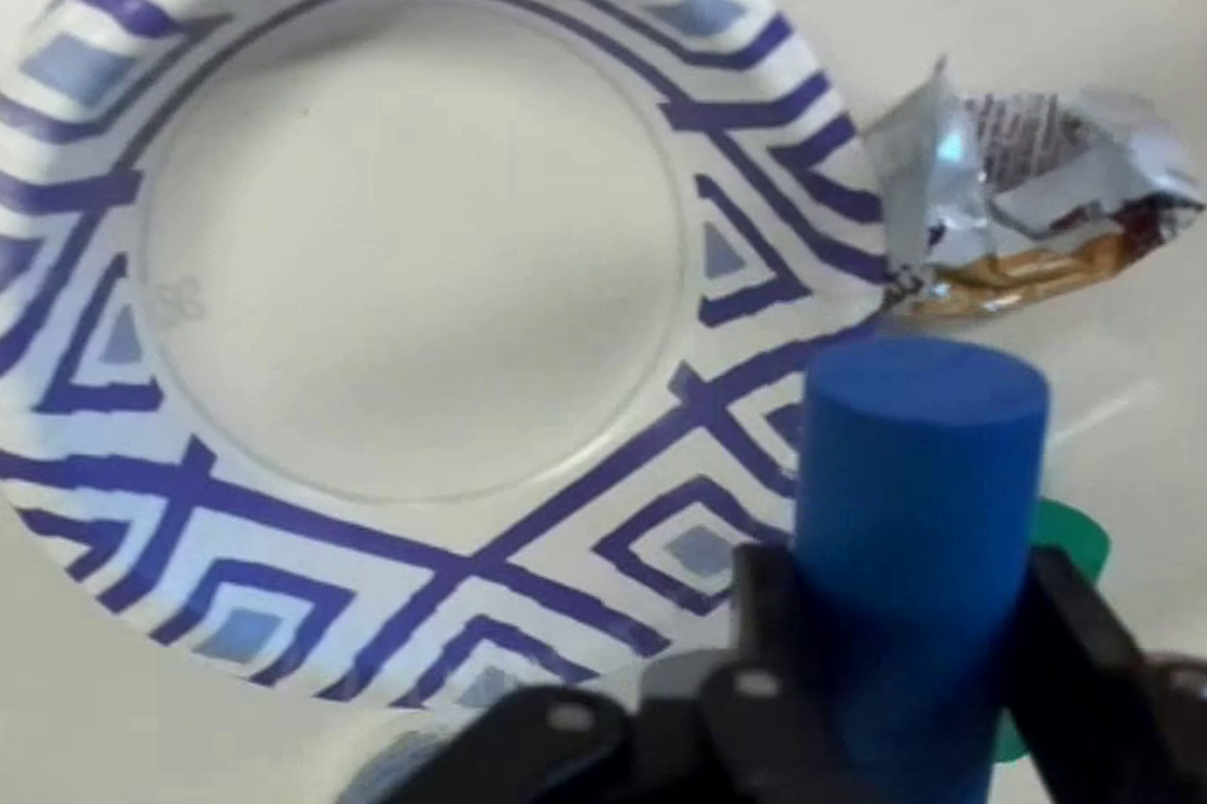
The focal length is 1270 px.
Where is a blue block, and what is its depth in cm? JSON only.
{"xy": [920, 477], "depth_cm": 14.7}
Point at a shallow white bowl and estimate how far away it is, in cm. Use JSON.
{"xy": [397, 252], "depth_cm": 23.1}
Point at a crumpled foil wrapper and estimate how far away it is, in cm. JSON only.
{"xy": [1039, 191], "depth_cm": 23.6}
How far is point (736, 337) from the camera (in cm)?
24.3
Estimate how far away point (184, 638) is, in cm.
22.2
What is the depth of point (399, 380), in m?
0.24
